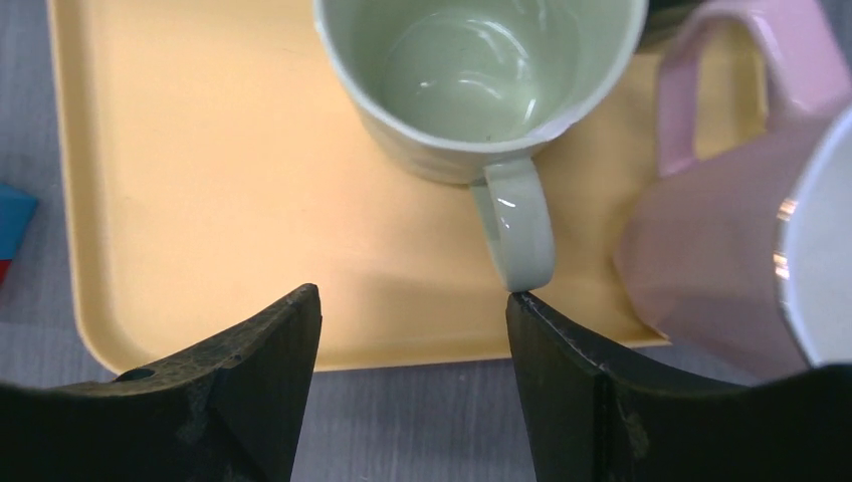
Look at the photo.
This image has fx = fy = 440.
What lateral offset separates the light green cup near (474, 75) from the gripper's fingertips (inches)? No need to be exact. 1 inch to the right
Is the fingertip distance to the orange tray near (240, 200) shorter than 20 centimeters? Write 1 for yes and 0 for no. 1
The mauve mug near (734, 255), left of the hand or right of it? right
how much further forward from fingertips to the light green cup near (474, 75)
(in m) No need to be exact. 0.10 meters
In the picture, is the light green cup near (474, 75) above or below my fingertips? above
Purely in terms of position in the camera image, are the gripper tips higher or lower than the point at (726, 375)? higher
